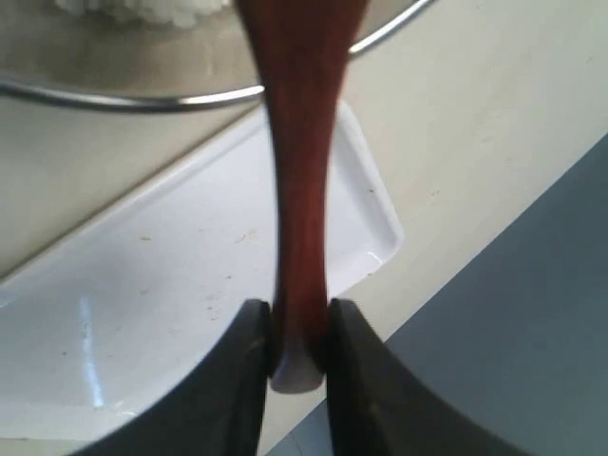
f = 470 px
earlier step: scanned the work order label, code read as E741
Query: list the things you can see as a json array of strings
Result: ["reddish-brown utensil", "white tray", "round metal-rimmed container", "white food", "light tabletop", "black gripper fingers"]
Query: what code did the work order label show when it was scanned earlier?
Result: the work order label read E741.
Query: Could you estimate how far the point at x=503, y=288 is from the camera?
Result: Approx. 437 millimeters.
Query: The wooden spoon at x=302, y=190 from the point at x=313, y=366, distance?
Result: Approx. 47 millimeters.
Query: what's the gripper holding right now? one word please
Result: spoon
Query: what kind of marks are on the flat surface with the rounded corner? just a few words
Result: small scattered specks
